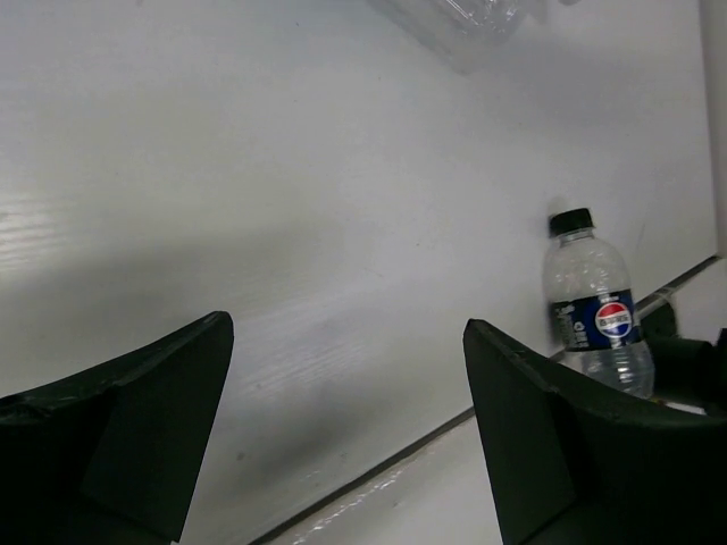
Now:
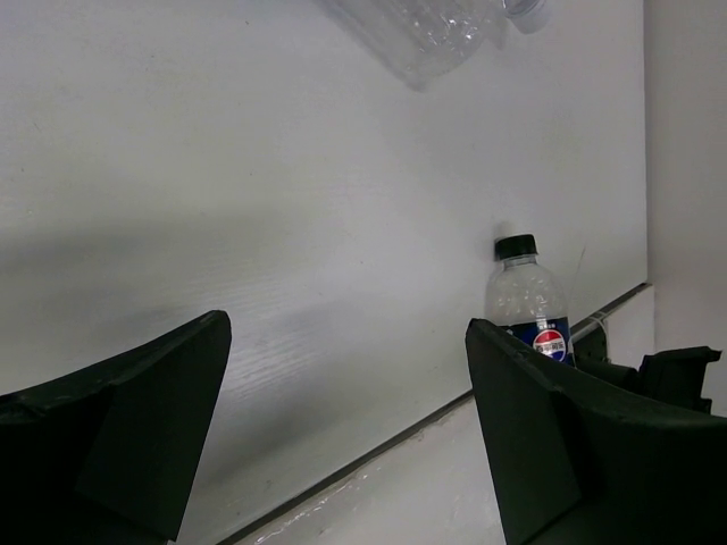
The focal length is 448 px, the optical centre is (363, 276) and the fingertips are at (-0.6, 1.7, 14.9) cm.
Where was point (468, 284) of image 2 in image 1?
[523, 263]
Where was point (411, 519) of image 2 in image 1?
[481, 495]
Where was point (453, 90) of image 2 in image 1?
[497, 69]
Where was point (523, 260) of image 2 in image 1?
[579, 234]
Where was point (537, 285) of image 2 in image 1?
[597, 258]
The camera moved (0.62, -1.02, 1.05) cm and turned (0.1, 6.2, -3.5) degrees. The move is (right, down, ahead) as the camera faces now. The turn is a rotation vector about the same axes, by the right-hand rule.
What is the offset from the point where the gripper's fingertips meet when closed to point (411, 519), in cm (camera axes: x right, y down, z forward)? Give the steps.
Same point in image 1: (481, 495)
Lens distortion: small
Without the rotation = (481, 495) rotated by (-0.1, -6.2, 3.5) degrees = (417, 497)
Parallax in y = 497 - 519 = -22 px
Pixels from centre = 497 - 276 = 221 px
Depth = (focal length * move down - pixels from centre * move ahead) / parallax = (448 * (-1.02) - 221 * 1.05) / (-22) = (-456.96 - 232.05) / (-22) = -689.01 / (-22) = 31.3 cm
Right of the camera ~ 3.4 cm
Down from the camera ~ 17.2 cm
From the fingertips = (right, down, depth) - fingertips = (3.4, 17.2, 31.3) - (-0.6, 1.7, 14.9) = (4.0, 15.5, 16.4) cm
Between the fingers? no
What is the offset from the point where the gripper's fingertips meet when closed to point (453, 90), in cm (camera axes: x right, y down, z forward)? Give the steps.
Same point in image 1: (497, 69)
Lens distortion: small
Without the rotation = (497, 69) rotated by (-0.1, -6.2, 3.5) degrees = (457, 82)
Parallax in y = 82 - 90 = -8 px, too small to triangulate
Depth by eye ~ 33.4 cm
Right of the camera ~ 6.8 cm
Down from the camera ~ -14.0 cm
From the fingertips = (right, down, depth) - fingertips = (6.8, -14.0, 33.4) - (-0.6, 1.7, 14.9) = (7.4, -15.7, 18.5) cm
Between the fingers? no
